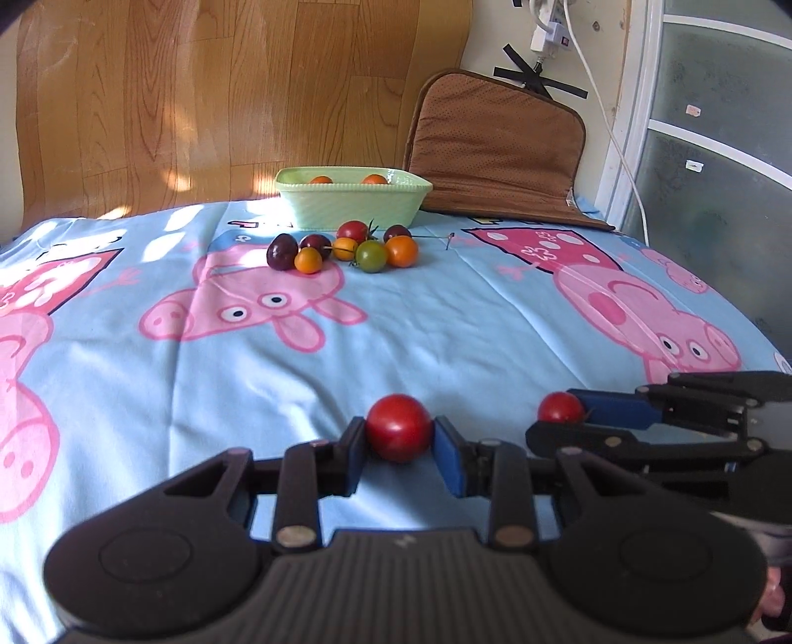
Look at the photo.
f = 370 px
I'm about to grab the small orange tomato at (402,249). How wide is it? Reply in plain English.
roughly 2.7 centimetres

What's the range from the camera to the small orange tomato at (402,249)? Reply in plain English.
The camera is 30.4 centimetres from the small orange tomato at (402,249).

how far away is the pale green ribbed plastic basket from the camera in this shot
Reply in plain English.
I'd say 35.5 centimetres.

